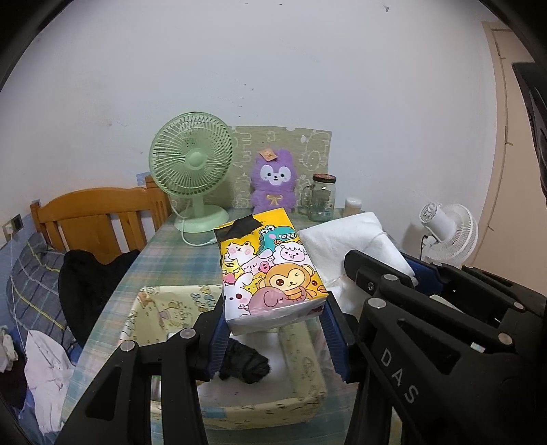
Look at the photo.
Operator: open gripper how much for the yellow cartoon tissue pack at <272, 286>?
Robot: 4.7 cm
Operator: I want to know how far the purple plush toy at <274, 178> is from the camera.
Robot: 60.3 cm
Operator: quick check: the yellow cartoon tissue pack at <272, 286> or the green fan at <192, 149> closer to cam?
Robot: the yellow cartoon tissue pack
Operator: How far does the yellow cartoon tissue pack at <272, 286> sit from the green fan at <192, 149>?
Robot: 44.2 cm
